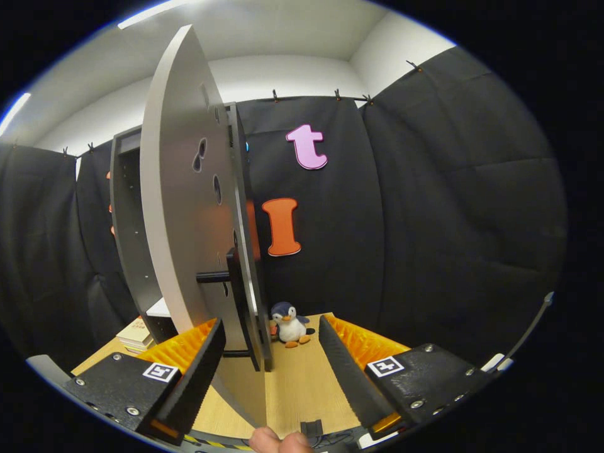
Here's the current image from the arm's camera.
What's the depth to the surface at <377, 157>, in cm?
108.9 cm.
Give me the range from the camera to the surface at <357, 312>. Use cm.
109.2 cm.
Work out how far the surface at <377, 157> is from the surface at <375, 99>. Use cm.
45.1 cm.
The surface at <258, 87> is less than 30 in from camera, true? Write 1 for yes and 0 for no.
0
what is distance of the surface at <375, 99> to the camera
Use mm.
976 mm.
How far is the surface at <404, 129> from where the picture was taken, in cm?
87.6 cm.
